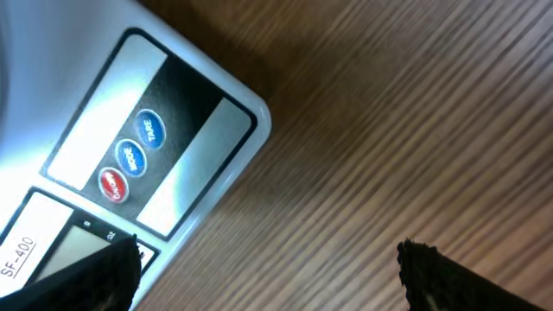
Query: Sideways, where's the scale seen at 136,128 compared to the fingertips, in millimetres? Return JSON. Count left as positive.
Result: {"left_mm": 51}
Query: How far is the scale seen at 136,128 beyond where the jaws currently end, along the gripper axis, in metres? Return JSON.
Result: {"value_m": 0.028}
